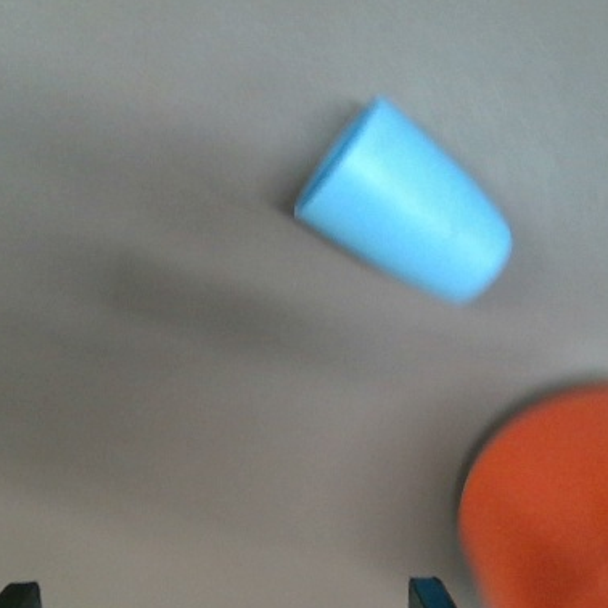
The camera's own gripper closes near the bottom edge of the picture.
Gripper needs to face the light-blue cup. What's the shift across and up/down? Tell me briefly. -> Roughly 7.2 cm right and 12.6 cm up.
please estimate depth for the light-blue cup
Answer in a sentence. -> Its depth is about 31.2 cm.
